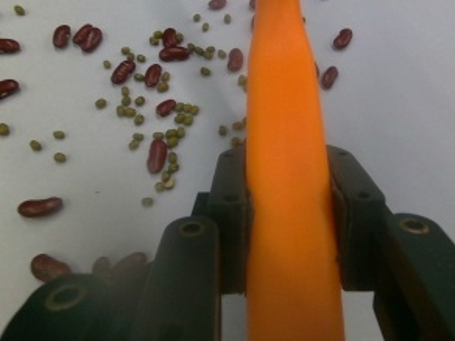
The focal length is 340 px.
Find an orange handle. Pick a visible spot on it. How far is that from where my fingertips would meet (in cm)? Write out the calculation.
Where the fingertips would meet: pixel (280, 173), depth: about 11.2 cm
Orange handle: pixel (293, 290), depth: about 7.3 cm
Ahead = object depth - fingertip depth = 7.3 - 11.2 = -3.9 cm
Right of the fingertips: about 0.0 cm
Down from the fingertips: about 2.3 cm
Straight-line distance = sqrt(ahead^2 + right^2 + down^2) = sqrt((-3.9)^2 + 0.0^2 + 2.3^2) = 4.5 cm
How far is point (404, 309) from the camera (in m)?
0.061
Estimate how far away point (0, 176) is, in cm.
14.8
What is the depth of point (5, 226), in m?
0.139
